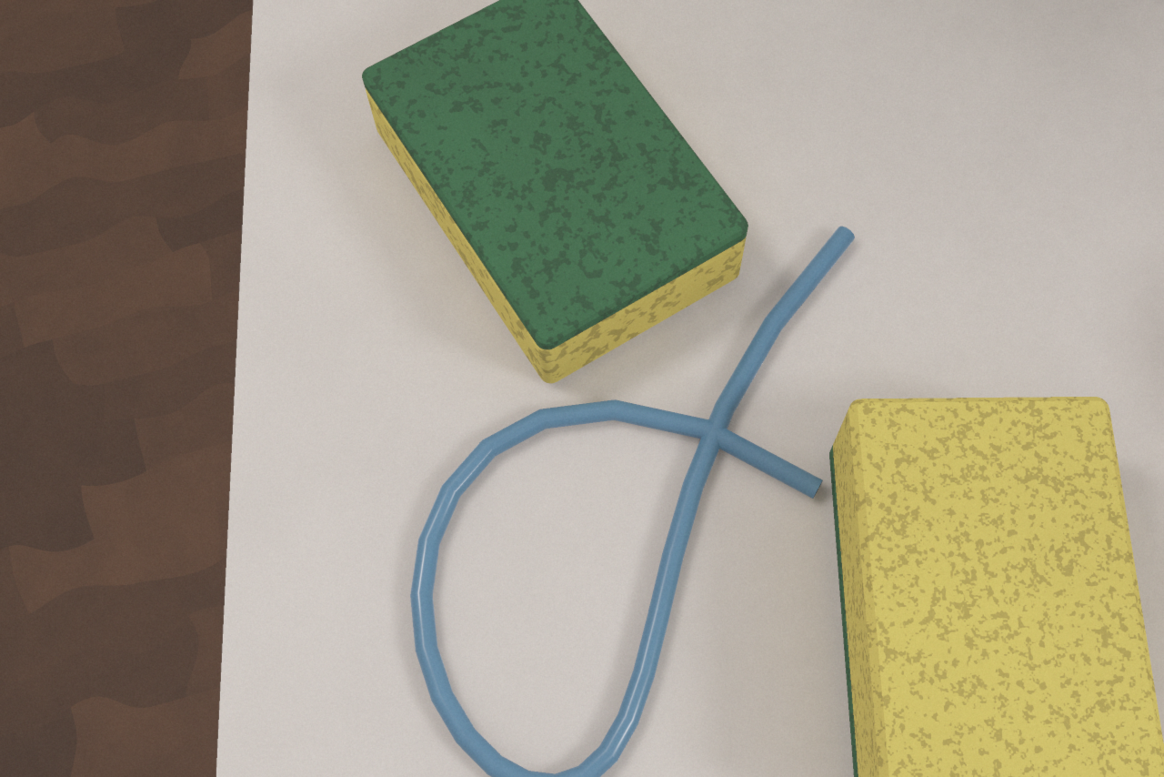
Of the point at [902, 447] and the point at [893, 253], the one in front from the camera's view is the point at [902, 447].
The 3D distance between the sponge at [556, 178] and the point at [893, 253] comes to 109 mm.
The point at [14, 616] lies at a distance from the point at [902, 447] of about 1000 mm.
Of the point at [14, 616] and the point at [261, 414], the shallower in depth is the point at [261, 414].
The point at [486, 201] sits 400 mm from the camera.
